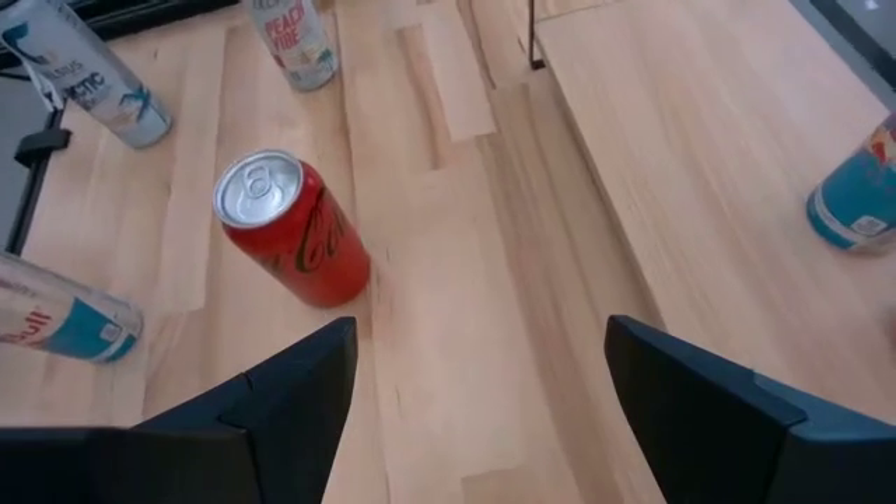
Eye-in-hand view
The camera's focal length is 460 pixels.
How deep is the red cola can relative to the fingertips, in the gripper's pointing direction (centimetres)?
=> 14.7 centimetres
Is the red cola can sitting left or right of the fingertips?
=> Left
